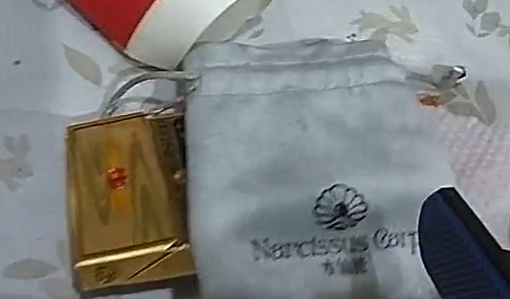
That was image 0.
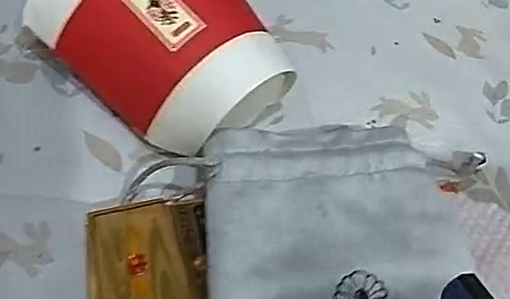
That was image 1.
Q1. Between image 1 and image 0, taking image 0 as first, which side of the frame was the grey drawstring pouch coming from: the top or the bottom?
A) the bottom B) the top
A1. B) the top

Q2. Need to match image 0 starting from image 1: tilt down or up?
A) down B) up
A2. A) down

